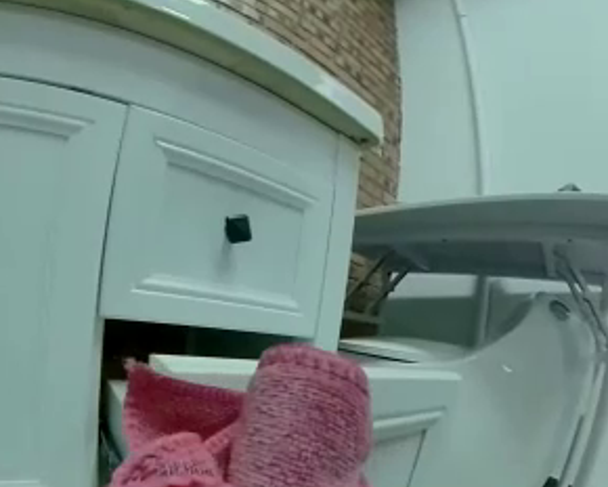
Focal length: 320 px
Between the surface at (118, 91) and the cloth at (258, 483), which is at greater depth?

The surface at (118, 91).

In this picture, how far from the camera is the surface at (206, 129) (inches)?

14.6in.

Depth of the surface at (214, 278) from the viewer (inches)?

13.8in.

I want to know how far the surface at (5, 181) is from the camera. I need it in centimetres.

21.9cm.

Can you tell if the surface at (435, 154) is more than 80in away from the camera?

No.

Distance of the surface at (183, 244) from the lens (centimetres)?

33.1cm.

